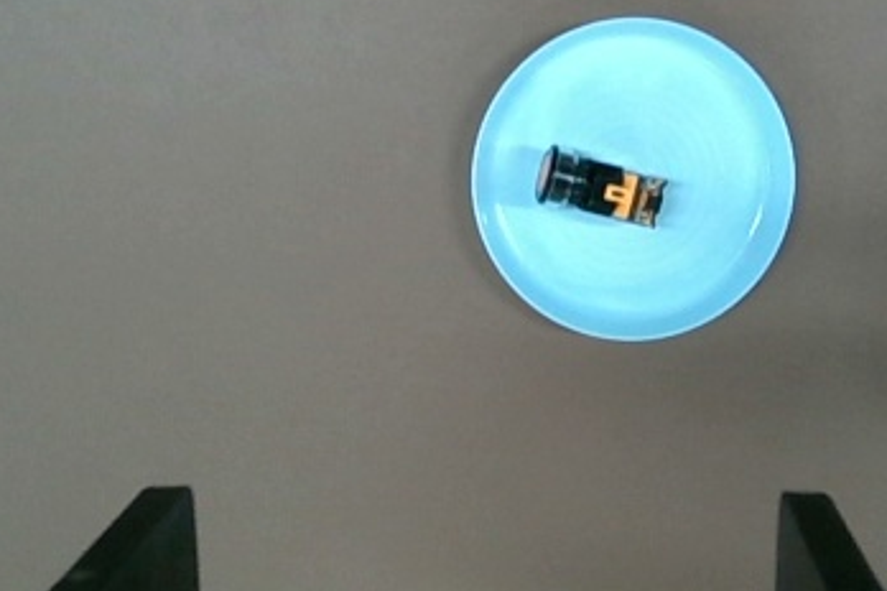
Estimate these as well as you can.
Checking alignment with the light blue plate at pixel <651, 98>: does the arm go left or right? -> From what I can see, right.
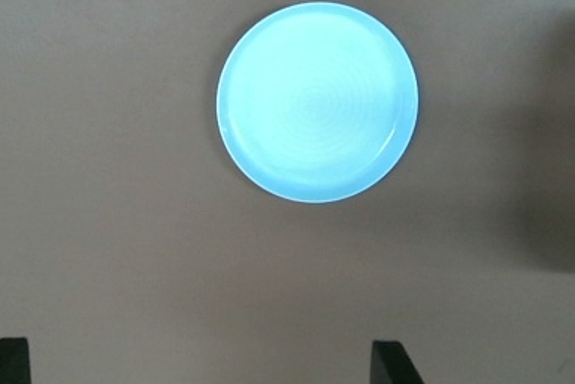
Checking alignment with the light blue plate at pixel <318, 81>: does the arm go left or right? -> From what I can see, right.
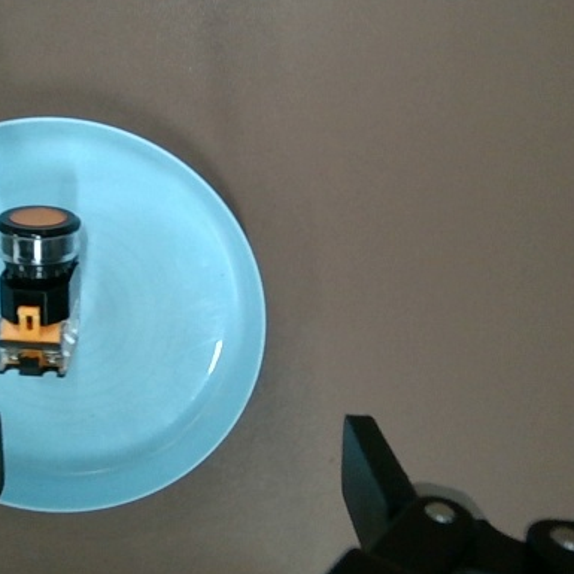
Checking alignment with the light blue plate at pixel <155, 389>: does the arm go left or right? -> From what I can see, left.
